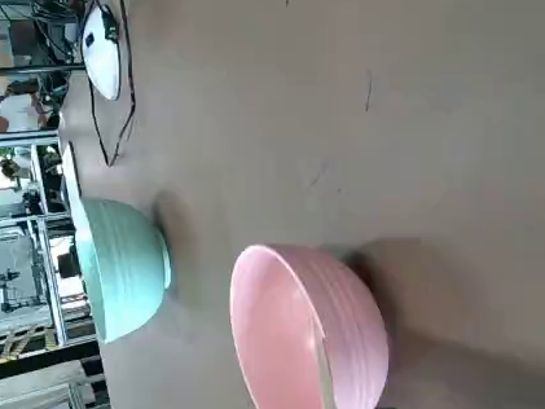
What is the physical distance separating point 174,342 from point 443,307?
1.894 feet

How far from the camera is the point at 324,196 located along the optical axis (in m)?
0.31

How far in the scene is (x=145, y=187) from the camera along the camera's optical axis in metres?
0.75

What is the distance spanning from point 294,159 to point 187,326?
1.279ft

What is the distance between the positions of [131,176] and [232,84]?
0.46 m

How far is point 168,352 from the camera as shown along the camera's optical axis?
777mm

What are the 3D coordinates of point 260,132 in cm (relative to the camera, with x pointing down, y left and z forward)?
(-5.3, 0.9, 38.0)

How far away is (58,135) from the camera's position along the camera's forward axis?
1.73 meters

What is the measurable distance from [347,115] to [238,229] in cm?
19.0

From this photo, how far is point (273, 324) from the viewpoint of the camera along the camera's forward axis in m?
0.32

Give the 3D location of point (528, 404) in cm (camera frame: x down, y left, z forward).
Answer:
(8.1, -10.4, 19.5)

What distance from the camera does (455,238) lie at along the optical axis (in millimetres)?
221

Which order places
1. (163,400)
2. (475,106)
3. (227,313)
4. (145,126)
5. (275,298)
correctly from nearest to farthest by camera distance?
1. (475,106)
2. (275,298)
3. (227,313)
4. (145,126)
5. (163,400)

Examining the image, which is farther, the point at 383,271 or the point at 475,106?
the point at 383,271

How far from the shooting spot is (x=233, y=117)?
420mm

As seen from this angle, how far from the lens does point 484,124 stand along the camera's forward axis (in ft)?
0.66

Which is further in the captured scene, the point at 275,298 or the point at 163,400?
the point at 163,400

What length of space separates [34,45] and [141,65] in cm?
98.0

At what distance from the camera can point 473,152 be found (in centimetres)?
20.7

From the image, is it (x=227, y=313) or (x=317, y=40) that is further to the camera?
(x=227, y=313)

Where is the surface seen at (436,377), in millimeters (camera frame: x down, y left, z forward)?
(86, -81, 241)

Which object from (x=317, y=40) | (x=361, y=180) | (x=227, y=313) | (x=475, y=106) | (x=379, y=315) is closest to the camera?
(x=475, y=106)

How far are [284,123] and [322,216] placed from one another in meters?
0.07
